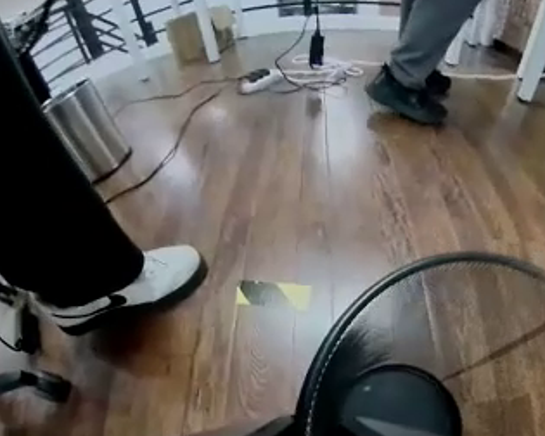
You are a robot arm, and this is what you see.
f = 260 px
The estimated depth of the spot at <381, 198> from the camera is 52.2 centimetres.
In the real scene, the spot at <270, 386> and the spot at <220, 362> are separated by 8.9 centimetres, point to point.
In this image, the depth of the spot at <270, 386> is roughly 32.9 centimetres.
A string stretched from the spot at <173, 123> to the spot at <104, 435> would measure 83.5 centimetres.
Of the spot at <146, 346> and the spot at <173, 123>, the one in front from the camera's view is the spot at <146, 346>.
The depth at the spot at <220, 362> is 36.6 centimetres.
From where the picture was taken, the spot at <104, 435> is about 31.8 centimetres away.
Looking through the camera, the spot at <237, 338> is about 38.7 centimetres away.
